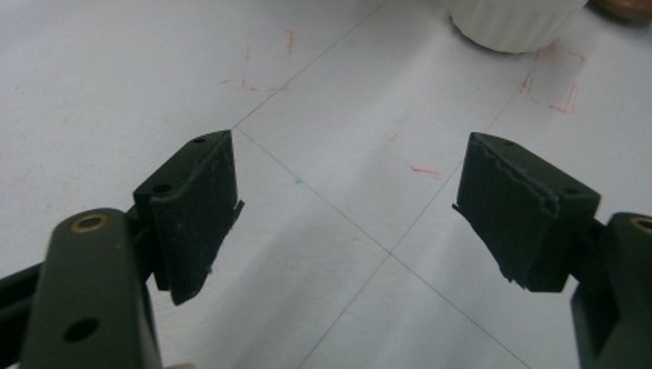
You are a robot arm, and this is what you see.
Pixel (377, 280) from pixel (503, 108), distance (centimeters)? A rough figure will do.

11 cm

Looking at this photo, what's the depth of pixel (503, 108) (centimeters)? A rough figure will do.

17 cm

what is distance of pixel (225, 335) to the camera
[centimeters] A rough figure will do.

12 cm

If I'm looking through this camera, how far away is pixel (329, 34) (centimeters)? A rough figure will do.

19 cm

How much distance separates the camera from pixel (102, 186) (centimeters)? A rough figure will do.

15 cm

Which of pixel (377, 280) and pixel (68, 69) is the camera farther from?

pixel (68, 69)

